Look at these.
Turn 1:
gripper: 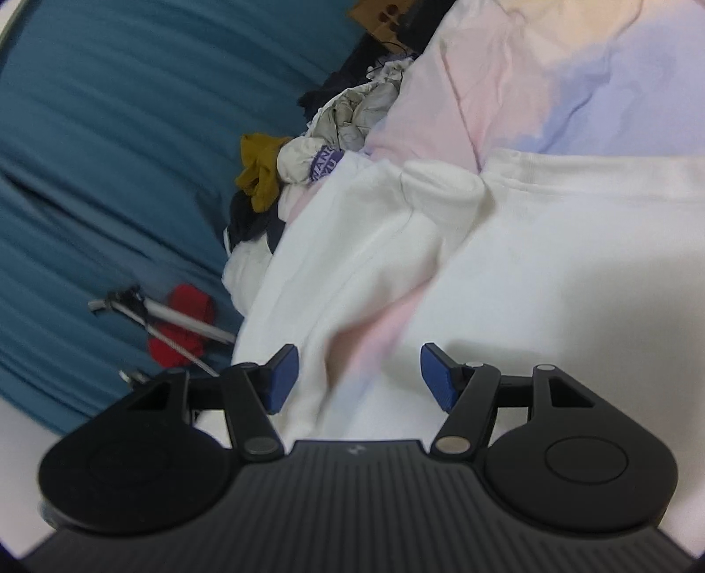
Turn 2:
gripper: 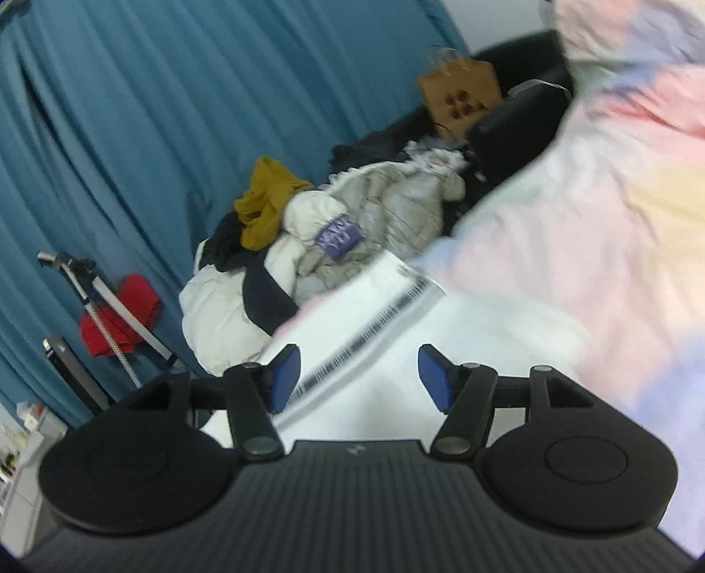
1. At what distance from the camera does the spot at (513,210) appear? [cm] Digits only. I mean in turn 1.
18.3
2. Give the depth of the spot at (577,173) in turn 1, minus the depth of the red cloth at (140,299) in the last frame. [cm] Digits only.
-96.1
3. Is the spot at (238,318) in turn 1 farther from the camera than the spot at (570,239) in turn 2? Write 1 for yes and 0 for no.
1
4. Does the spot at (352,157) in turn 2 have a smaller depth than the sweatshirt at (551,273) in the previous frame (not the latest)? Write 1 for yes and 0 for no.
0
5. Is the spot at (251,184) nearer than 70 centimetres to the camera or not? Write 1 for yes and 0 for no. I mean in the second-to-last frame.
0
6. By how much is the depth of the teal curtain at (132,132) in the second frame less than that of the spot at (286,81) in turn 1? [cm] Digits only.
26.9
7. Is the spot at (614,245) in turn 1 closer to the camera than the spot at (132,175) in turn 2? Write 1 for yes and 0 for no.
1
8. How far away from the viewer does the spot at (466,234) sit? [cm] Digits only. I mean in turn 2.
37.8
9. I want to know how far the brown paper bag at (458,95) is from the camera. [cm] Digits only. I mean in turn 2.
110.4
